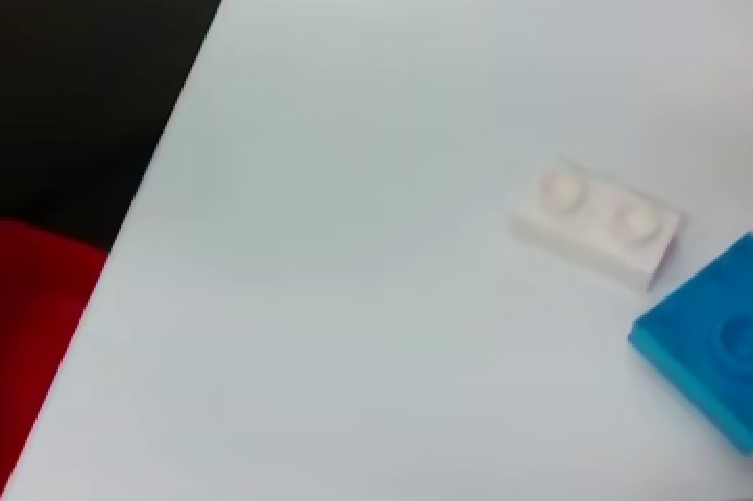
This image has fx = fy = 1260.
1. How far does the white block at (595, 222) lie from the point of view of this shot in centimeters?
The depth is 27.2 cm.
2. Determine whether the white block at (595, 222) is narrower than 0.9 cm. (Y/N)
N.
3. Guess how far the blue block at (751, 339) is from the lens. Report lengths in centimeters.
I'd say 25.3 cm.
4. How long is the white block at (595, 222) in reality in centimeters?
3.2 cm, roughly.
